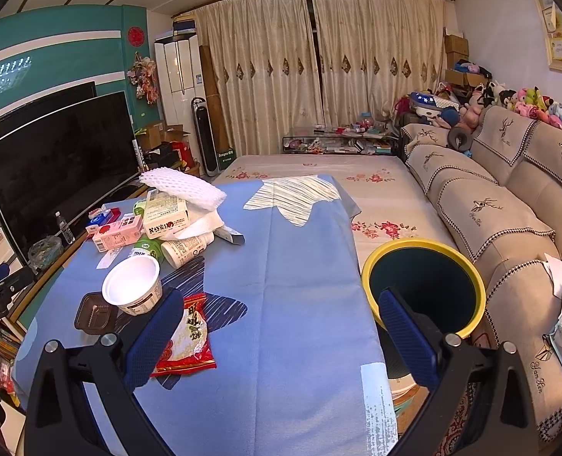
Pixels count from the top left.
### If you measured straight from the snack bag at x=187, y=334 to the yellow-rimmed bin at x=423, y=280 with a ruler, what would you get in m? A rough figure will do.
around 0.46 meters

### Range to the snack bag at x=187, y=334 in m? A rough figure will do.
around 0.24 meters

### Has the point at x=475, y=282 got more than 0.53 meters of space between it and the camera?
no

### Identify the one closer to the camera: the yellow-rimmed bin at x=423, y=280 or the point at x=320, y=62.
the yellow-rimmed bin at x=423, y=280

